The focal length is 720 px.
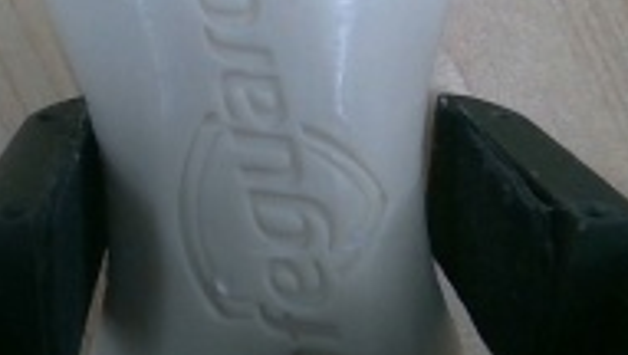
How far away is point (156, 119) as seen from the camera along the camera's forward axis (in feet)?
0.244

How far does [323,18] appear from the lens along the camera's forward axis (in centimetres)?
7.3

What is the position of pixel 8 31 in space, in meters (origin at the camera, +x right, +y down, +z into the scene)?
(-0.045, -0.021, 0.098)

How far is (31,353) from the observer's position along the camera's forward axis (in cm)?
6.9

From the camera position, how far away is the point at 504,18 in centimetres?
10.6

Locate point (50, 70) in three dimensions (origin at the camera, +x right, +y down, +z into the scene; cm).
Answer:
(-3.9, -1.6, 10.0)

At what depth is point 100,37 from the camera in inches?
2.86

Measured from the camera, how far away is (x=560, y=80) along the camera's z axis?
0.109 m

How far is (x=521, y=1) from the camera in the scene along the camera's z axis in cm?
10.6

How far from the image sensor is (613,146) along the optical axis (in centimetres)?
11.1

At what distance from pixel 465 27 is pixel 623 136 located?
2.8 cm

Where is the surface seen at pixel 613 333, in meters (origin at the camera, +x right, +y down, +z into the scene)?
(0.029, 0.015, 0.078)

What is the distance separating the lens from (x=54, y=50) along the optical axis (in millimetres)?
99
